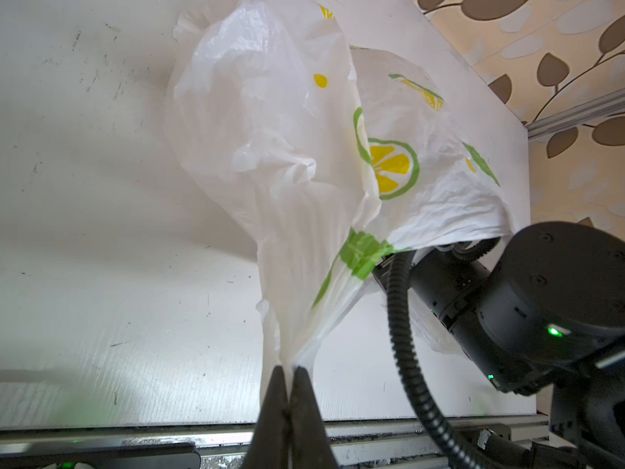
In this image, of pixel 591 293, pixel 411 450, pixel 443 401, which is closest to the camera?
pixel 591 293

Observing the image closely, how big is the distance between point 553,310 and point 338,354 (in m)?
0.24

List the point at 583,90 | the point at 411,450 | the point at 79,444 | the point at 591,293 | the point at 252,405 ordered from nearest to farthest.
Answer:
the point at 591,293, the point at 79,444, the point at 252,405, the point at 411,450, the point at 583,90

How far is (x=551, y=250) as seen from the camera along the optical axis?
0.559ft

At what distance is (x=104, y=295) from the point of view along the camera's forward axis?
206 millimetres

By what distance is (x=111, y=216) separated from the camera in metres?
0.21

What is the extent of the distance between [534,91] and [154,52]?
89.8 cm

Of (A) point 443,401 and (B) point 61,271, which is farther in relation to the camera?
(A) point 443,401

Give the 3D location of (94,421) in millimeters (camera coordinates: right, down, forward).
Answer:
(-174, 139, 194)

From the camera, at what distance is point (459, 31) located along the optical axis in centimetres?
60.9

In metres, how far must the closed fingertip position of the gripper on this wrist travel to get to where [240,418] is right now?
0.22

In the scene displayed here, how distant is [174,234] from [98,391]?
5.24 inches

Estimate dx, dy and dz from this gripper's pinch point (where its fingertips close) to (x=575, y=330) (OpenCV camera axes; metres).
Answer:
(0.145, -0.004, 0.054)

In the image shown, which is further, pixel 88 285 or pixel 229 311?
pixel 229 311

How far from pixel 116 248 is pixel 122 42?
18.5 cm

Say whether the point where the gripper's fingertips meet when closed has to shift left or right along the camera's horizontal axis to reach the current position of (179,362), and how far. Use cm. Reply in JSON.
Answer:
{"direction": "left", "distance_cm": 11.5}

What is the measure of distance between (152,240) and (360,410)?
32.0 centimetres

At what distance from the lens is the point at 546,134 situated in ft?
2.72

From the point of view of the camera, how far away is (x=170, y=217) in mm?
242

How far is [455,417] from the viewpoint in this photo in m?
0.47

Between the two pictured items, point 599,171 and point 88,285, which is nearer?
point 88,285

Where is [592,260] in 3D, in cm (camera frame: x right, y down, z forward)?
(15.8, 1.4, 16.2)

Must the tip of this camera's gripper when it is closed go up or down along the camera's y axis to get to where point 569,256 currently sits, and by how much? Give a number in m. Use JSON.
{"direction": "up", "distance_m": 0.038}

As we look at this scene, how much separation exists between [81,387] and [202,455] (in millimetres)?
121

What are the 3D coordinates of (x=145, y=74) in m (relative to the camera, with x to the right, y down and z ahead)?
(-0.164, -0.147, 0.242)

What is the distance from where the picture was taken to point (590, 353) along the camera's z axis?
160 mm

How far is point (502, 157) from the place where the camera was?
0.69m
